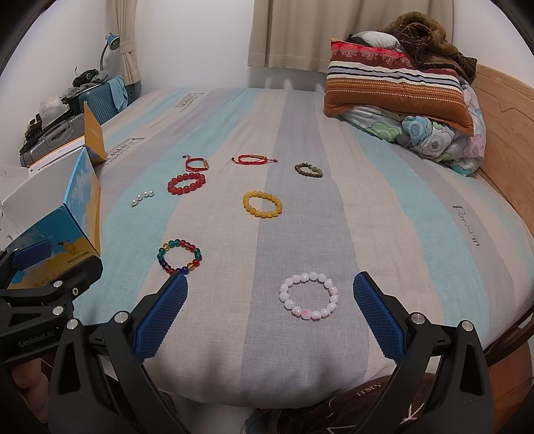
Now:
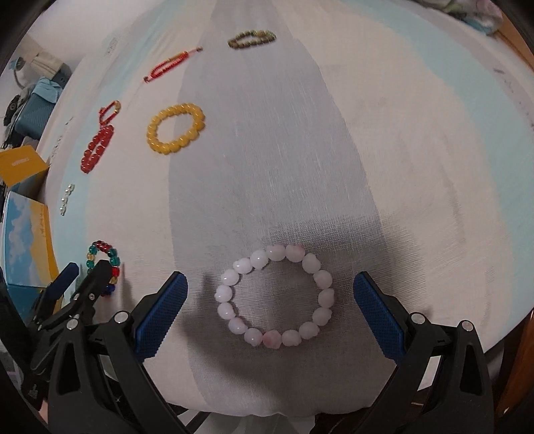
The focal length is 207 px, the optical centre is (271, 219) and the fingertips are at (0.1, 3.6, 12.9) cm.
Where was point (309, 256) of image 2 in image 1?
[329, 280]
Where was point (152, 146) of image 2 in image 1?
[246, 207]
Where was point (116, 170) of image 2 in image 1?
[209, 207]
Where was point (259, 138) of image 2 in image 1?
[310, 228]
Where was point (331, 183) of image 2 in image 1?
[340, 255]
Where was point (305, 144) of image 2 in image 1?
[331, 236]
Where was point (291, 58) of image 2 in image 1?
[329, 192]
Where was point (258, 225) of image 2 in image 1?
[305, 264]
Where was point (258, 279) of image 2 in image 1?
[302, 286]
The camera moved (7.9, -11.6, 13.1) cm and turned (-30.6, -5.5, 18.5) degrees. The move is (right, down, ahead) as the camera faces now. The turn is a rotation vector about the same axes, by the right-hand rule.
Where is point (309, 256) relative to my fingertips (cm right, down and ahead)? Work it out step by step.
Match in image 1: (329, 280)
Lens distortion: small
Without the rotation = (329, 280) rotated by (30.6, 5.5, -18.5) degrees = (351, 142)
Shift in y = 142 - 256 = -114 px
Pixels from centre = 142 - 219 = -77 px
Depth = (focal length * move down - pixels from centre * move ahead) / shift = (207 * (-11.6) - (-77) * 13.1) / (-114) = (-2401.2 - (-1008.7)) / (-114) = -1392.5 / (-114) = 12.2 cm
Right of the camera = (x - centre x) * depth / focal length = (309 - 271) * 12.2 / 207 = 2.2 cm
Down from the camera = (y - centre y) * depth / focal length = (256 - 219) * 12.2 / 207 = 2.2 cm
From the fingertips = (right, down, depth) - fingertips = (2.2, 2.2, 12.2) - (0.1, 3.6, 12.9) = (2.1, -1.4, -0.7) cm
Would closing now pinch that exact spot? maybe
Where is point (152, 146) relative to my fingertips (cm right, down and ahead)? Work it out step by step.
Match in image 1: (246, 207)
Lens distortion: too large to triangulate
Depth by eye ≈ 17.8 cm
Right of the camera ≈ -12.4 cm
Down from the camera ≈ -7.6 cm
From the fingertips = (right, down, depth) - fingertips = (-12.4, -7.6, 17.8) - (0.1, 3.6, 12.9) = (-12.5, -11.2, 4.9) cm
Would closing now pinch that exact spot? no
